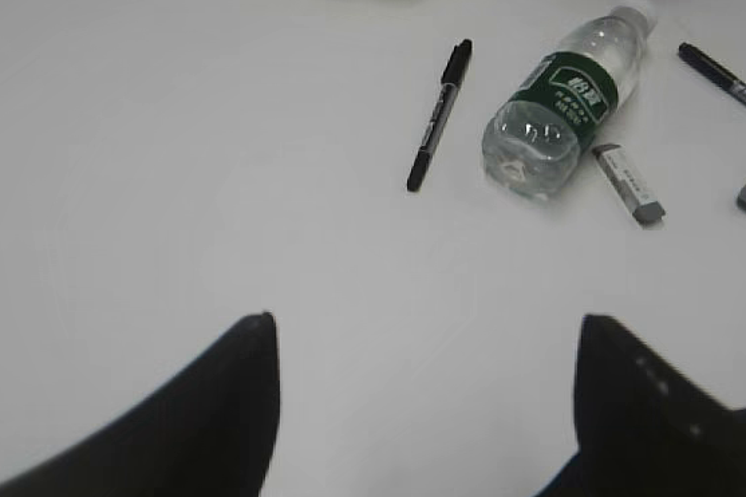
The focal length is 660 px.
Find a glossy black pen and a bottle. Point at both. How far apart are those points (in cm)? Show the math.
Glossy black pen: at (454, 74), depth: about 47.1 cm
Bottle: at (540, 131), depth: about 39.1 cm
Gap across the image: about 6.6 cm
Depth gap = 47.1 - 39.1 = 8.0 cm
Straight-line distance = sqrt(gap across the image^2 + depth gap^2) = sqrt(6.6^2 + 8.0^2) = 10.4 cm
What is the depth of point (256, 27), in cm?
50.9
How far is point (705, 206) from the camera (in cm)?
42.0
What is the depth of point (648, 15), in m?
0.467
